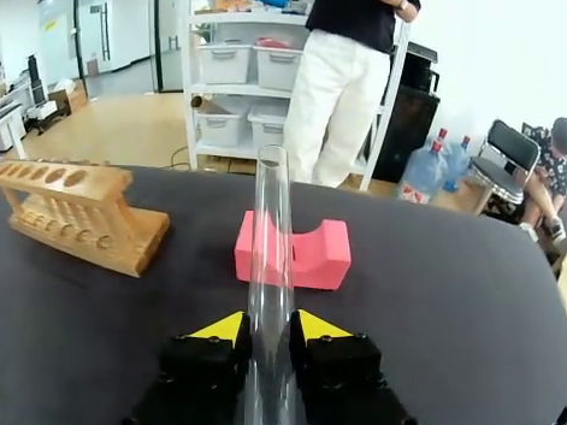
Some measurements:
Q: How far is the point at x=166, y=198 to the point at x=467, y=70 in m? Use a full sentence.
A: distance from the point at x=166, y=198 to the point at x=467, y=70 is roughly 2.122 m
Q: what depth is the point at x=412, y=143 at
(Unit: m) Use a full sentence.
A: The camera sees the point at x=412, y=143 at a depth of 1.506 m.
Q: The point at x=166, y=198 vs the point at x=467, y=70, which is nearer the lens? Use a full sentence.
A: From the camera's viewpoint, the closer of the point at x=166, y=198 and the point at x=467, y=70 is the point at x=166, y=198.
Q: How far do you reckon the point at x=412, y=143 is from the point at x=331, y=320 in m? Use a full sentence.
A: distance from the point at x=412, y=143 to the point at x=331, y=320 is roughly 1.654 m
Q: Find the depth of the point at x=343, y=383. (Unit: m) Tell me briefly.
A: The scene depth at the point at x=343, y=383 is 0.065 m.
